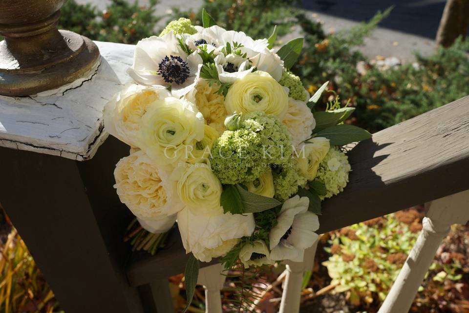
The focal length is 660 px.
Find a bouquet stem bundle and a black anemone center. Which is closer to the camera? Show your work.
Bouquet stem bundle: pixel (144, 238), depth ≈ 80.2 cm
Black anemone center: pixel (173, 69), depth ≈ 71.1 cm
Depths: 71.1 < 80.2
Closer: black anemone center
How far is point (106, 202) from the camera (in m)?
0.75
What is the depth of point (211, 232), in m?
0.67
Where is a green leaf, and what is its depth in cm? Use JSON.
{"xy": [344, 134], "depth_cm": 76.1}
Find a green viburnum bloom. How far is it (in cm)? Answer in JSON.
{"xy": [250, 148], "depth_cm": 65.3}
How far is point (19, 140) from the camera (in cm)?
65.9
